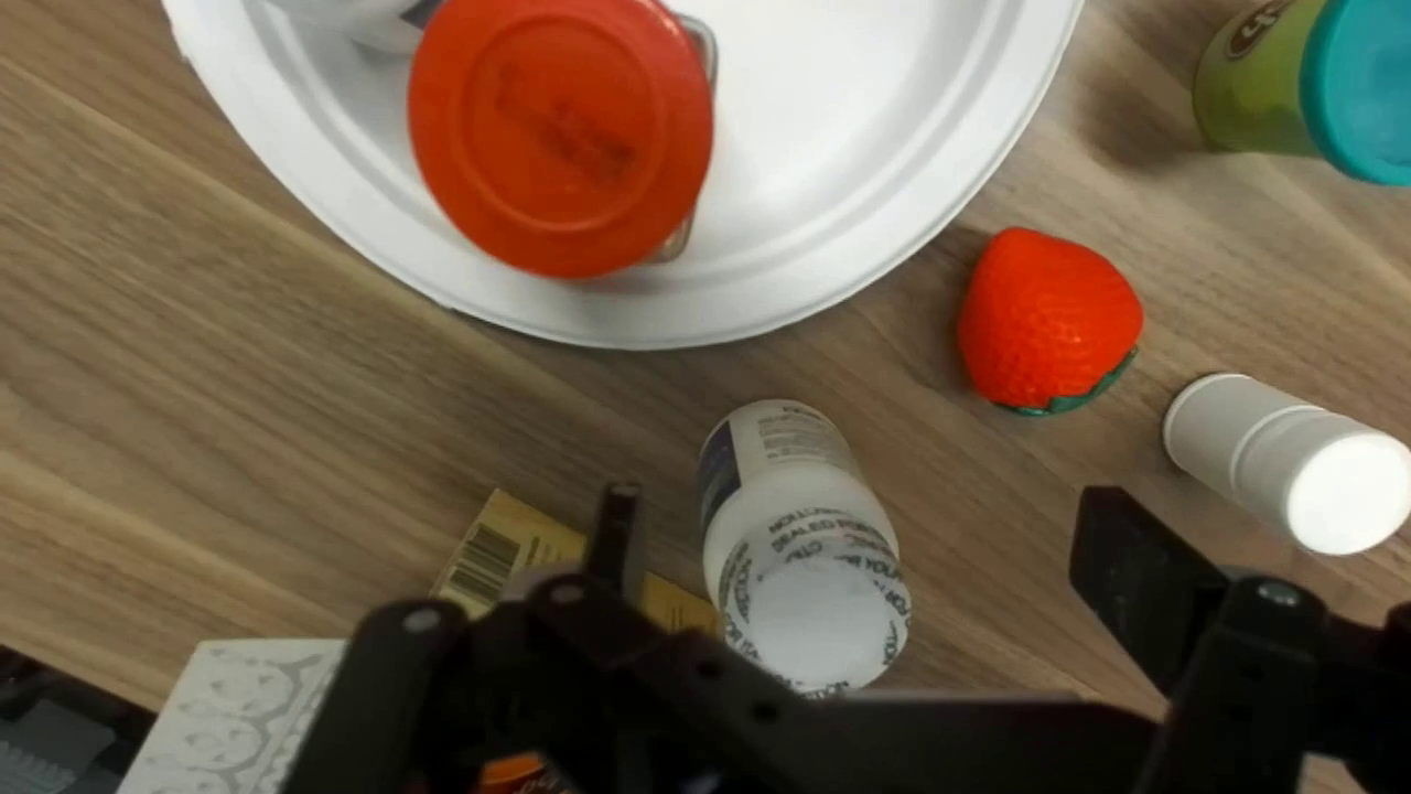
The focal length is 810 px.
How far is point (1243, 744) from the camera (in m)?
0.08
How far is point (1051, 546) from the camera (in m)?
0.26
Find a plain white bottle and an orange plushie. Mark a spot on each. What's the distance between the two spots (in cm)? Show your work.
Plain white bottle: pixel (1284, 463), depth ≈ 19.9 cm
Orange plushie: pixel (1047, 319), depth ≈ 19.5 cm
Gap in the image plane ≈ 6.9 cm
Depth gap = 19.9 - 19.5 = 0.4 cm
Straight-line distance = sqrt(gap in the image plane^2 + depth gap^2) = sqrt(6.9^2 + 0.4^2) = 6.9 cm
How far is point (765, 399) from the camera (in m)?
0.24
